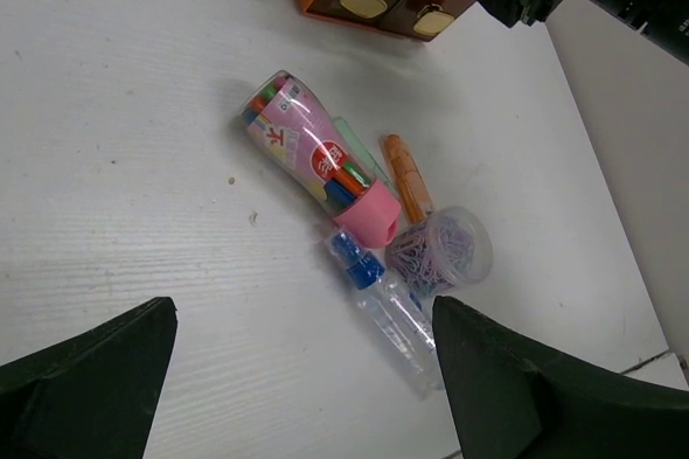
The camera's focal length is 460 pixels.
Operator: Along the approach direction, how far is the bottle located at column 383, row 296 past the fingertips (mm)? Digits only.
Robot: 90
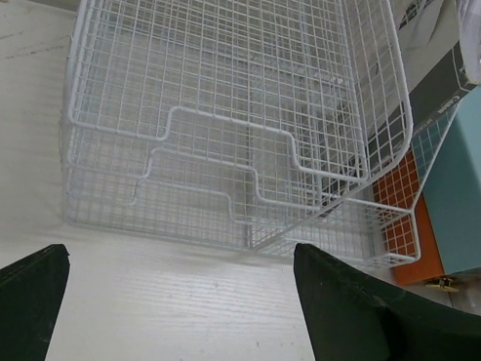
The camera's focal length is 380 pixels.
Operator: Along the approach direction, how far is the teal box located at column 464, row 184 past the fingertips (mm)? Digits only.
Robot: 204
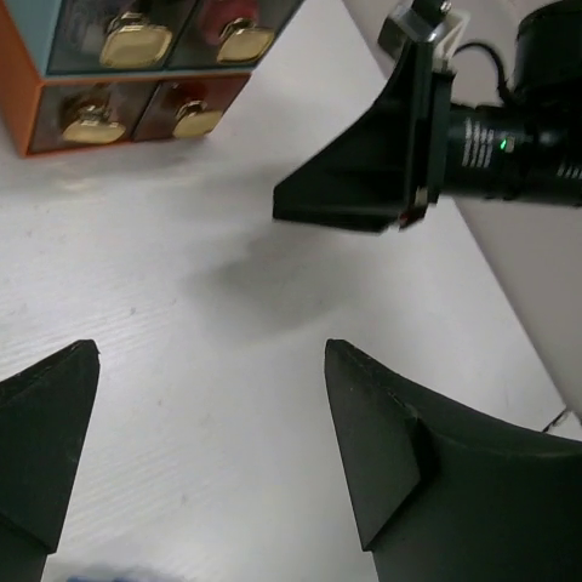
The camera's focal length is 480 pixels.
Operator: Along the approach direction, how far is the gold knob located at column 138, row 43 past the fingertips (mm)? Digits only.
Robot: 179
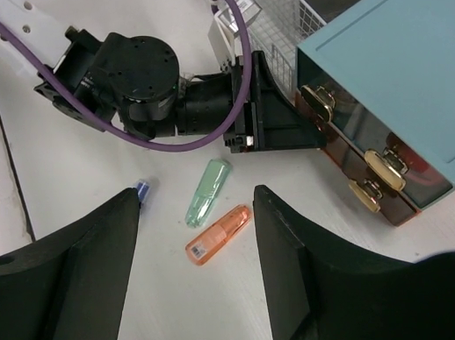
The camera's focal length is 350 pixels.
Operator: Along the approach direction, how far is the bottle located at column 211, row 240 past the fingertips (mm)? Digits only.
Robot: 88
